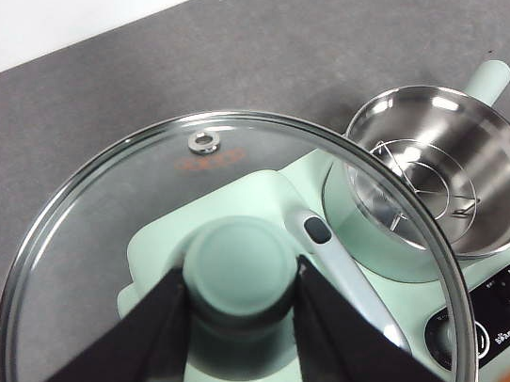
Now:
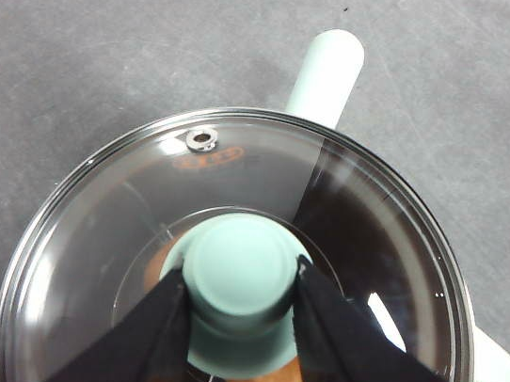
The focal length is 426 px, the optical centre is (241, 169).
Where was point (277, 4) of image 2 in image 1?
[442, 38]
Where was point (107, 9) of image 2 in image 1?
[329, 21]
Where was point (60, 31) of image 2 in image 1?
[300, 29]
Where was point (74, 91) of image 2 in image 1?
[305, 68]
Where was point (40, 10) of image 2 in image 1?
[288, 14]
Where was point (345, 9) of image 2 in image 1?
[490, 52]
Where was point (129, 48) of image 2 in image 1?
[341, 48]
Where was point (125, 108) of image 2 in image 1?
[335, 84]
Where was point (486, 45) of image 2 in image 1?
out of view
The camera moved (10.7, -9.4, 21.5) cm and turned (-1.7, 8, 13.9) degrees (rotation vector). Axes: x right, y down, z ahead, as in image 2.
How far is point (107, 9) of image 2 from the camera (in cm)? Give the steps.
In image 1: (329, 21)
Lens distortion: small
With the camera's turn undone = (329, 21) rotated by (1.7, -8, -13.9) degrees = (230, -1)
Disparity in x = 230 − 107 = 123 px
Pixels from centre = 230 − 241 = -11 px
Depth = (focal length × move right − pixels from centre × move ahead) ÷ disparity = (426 × 10.7 − (-11) × 21.5) ÷ 123 = (4558.2 − (-236.5)) ÷ 123 = 4794.7 ÷ 123 = 39.0 cm
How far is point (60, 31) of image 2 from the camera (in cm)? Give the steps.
In image 1: (300, 29)
Lens distortion: small
With the camera's turn undone = (300, 29) rotated by (1.7, -8, -13.9) degrees = (204, 13)
Disparity in x = 204 − 60 = 144 px
Pixels from centre = 204 − 241 = -37 px
Depth = (focal length × move right − pixels from centre × move ahead) ÷ disparity = (426 × 10.7 − (-37) × 21.5) ÷ 144 = (4558.2 − (-795.5)) ÷ 144 = 5353.7 ÷ 144 = 37.2 cm
